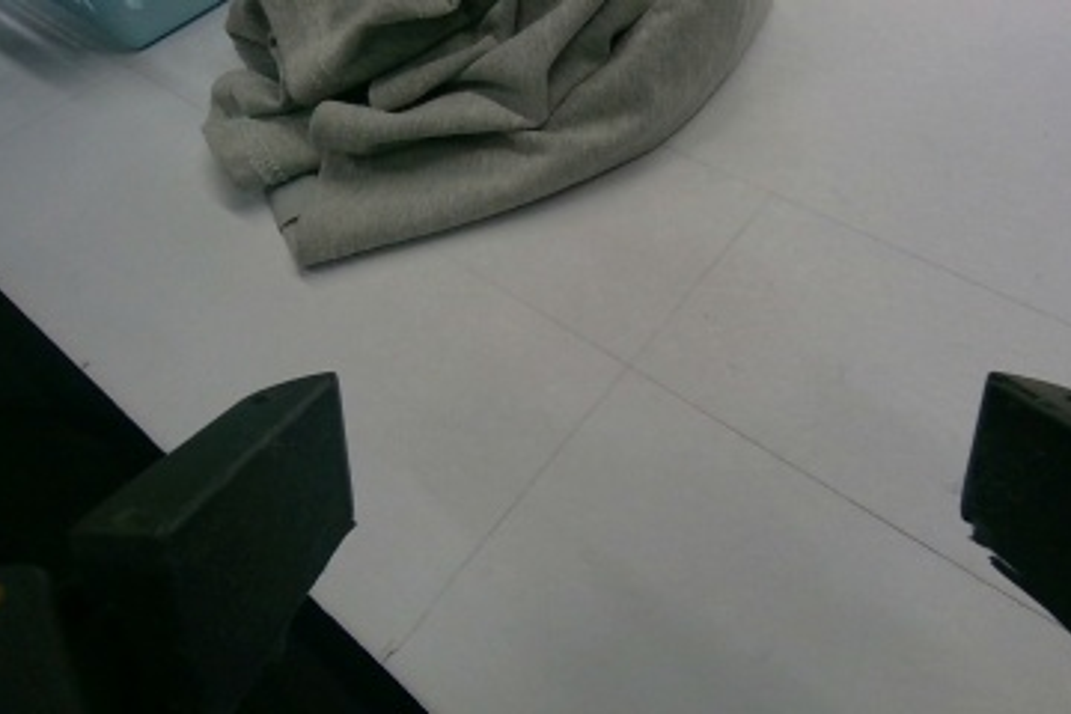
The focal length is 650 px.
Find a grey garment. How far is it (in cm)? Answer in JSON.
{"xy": [412, 111], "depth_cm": 23.1}
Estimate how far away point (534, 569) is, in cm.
17.5
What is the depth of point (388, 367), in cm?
21.4
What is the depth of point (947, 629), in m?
0.16
